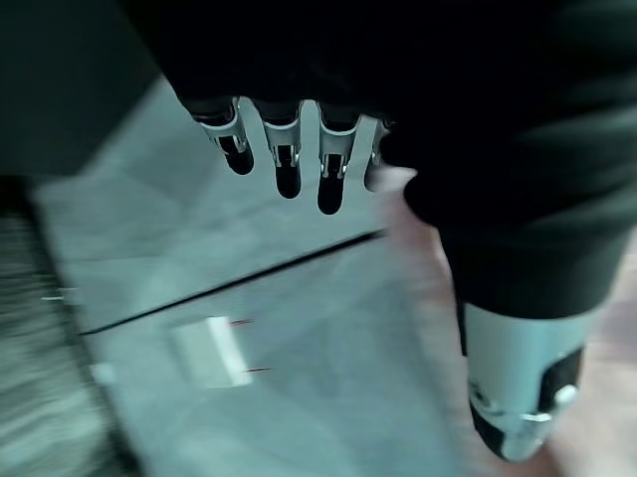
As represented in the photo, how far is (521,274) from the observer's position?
2.66 inches

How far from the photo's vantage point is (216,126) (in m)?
0.118

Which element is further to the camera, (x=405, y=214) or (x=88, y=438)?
(x=88, y=438)

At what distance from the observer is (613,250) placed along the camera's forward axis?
0.196 feet

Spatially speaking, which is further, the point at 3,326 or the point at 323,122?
the point at 3,326

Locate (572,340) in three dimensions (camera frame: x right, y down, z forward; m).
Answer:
(0.057, 0.019, 0.072)

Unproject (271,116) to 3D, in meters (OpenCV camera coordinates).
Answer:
(-0.020, -0.050, 0.112)

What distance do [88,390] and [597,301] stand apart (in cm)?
71.8

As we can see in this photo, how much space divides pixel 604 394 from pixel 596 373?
0.053ft

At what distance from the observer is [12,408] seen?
468 millimetres

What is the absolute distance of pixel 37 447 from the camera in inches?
18.84

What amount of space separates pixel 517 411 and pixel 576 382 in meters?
0.017

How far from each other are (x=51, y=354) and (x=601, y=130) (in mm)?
718

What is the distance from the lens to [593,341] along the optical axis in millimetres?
219

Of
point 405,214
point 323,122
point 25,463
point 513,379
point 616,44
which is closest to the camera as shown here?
point 616,44

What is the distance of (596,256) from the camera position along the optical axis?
2.37 inches

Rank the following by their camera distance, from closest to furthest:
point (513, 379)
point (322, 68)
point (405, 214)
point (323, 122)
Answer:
point (322, 68), point (513, 379), point (323, 122), point (405, 214)

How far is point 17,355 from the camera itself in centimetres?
49.0

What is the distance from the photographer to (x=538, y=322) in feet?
0.235

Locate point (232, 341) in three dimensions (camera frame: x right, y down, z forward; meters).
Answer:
(-0.112, 0.102, 0.375)

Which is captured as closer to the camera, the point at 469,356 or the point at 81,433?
the point at 469,356

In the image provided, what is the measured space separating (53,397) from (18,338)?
0.110 m

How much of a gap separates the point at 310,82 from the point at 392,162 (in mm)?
26
